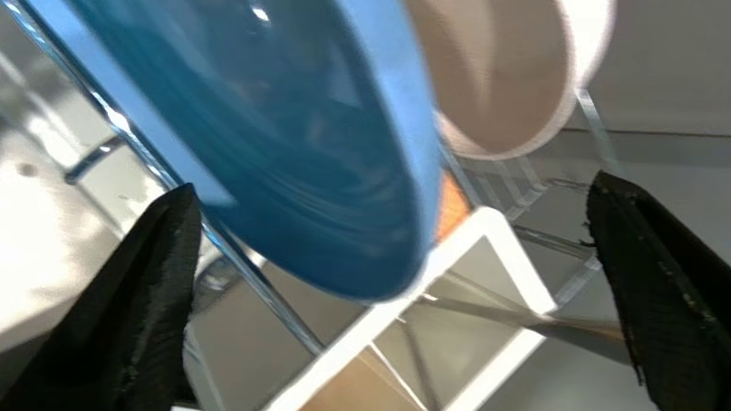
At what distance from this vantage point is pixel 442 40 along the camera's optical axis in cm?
25.3

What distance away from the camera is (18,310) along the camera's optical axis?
2.320 ft

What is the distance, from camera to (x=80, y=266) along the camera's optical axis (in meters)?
0.736

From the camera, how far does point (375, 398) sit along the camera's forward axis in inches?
11.31

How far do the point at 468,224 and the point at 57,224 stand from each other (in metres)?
0.638

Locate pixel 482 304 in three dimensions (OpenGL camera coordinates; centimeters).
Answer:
(5.6, -4.7, -28.1)

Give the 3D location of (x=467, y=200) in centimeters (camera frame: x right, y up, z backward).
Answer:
(4.2, 0.2, -24.4)

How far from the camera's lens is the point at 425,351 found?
290 mm

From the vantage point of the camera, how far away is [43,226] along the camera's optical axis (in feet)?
2.343

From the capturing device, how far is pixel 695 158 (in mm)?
352

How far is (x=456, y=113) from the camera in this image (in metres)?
0.260

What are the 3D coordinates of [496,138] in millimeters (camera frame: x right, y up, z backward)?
(53, 28, -242)

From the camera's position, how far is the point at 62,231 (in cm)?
72.4
